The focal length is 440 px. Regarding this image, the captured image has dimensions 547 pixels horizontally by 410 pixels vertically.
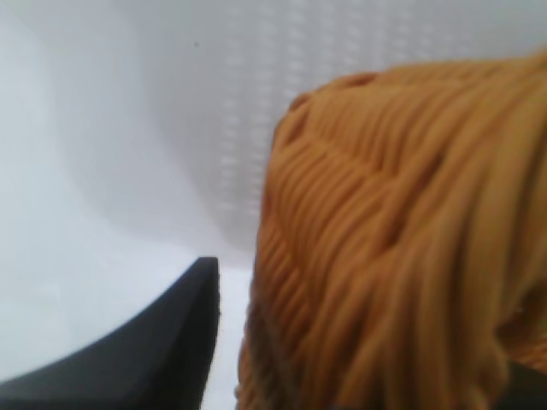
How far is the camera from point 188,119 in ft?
0.573

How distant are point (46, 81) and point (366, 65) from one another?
12.1 centimetres

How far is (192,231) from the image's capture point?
19.6cm

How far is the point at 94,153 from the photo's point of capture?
0.559 feet

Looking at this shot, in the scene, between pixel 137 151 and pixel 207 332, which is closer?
pixel 207 332

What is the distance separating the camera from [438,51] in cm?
18.6

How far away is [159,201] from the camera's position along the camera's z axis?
18.6 cm

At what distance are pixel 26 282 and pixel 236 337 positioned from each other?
101mm

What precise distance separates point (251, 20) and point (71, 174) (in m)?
0.091

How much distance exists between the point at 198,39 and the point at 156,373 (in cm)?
13.0

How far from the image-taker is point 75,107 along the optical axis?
162mm

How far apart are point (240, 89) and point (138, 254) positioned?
0.085 m

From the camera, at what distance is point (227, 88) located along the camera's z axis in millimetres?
174

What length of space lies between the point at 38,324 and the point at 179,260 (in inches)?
2.60

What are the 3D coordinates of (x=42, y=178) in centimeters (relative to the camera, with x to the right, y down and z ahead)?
(-9.0, -0.6, 16.9)

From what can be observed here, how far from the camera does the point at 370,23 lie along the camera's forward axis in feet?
0.583

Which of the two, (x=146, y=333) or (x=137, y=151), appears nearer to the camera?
(x=146, y=333)

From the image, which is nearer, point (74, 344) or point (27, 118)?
point (27, 118)

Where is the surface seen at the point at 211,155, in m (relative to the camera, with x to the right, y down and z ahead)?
(-0.028, -0.016, 0.183)

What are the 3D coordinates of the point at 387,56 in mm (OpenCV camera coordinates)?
(45, -57, 183)

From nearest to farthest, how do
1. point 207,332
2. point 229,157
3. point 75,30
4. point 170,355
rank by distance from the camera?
point 170,355 < point 207,332 < point 75,30 < point 229,157

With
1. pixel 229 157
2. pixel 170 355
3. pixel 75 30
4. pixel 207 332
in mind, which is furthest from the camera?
pixel 229 157

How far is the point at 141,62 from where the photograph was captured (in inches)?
6.35
